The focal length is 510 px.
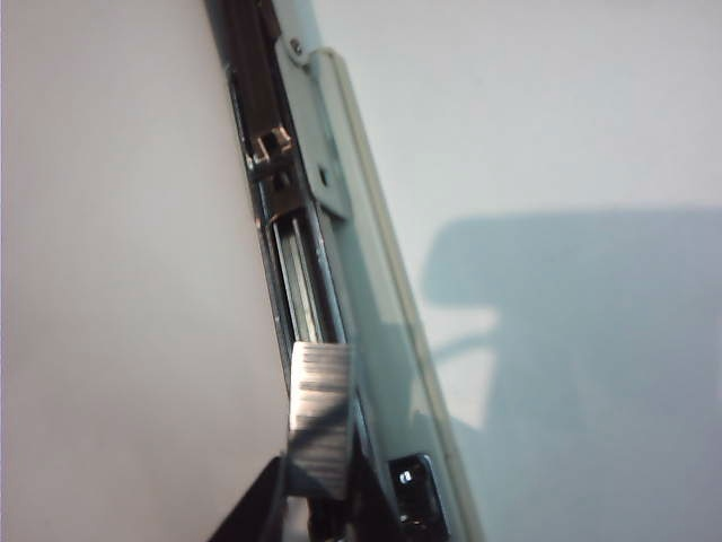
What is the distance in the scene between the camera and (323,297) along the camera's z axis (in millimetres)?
126

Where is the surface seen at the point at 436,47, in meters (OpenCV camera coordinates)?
(0.020, -0.066, 0.153)

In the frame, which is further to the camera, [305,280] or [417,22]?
[417,22]

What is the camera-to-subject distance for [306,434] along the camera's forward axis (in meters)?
0.10

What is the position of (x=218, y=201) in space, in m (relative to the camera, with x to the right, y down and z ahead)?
(-0.051, -0.023, 0.176)

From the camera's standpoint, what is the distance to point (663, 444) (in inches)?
4.58

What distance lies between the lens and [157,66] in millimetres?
197

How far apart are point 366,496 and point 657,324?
81 mm

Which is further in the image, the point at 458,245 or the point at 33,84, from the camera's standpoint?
the point at 33,84

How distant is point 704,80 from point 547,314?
6.8 centimetres

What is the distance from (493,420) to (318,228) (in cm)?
6.6

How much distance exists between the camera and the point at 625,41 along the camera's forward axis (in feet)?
0.43

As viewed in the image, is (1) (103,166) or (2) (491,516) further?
(1) (103,166)

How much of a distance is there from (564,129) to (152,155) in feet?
0.47

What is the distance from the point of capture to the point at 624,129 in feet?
0.42

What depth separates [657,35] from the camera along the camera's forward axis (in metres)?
0.13

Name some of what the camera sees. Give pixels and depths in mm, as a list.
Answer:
- channel (302, 288): 127 mm

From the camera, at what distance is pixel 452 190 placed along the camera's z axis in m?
0.14
